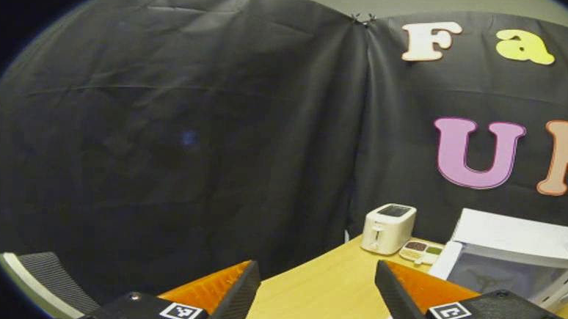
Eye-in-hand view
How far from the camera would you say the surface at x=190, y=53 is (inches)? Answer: 21
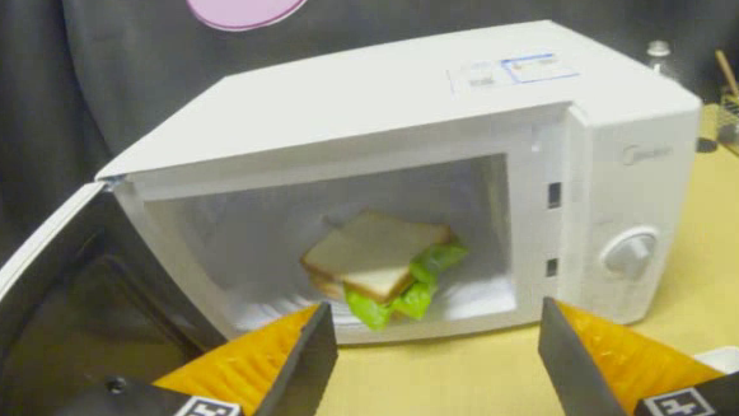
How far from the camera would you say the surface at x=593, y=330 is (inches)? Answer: 4
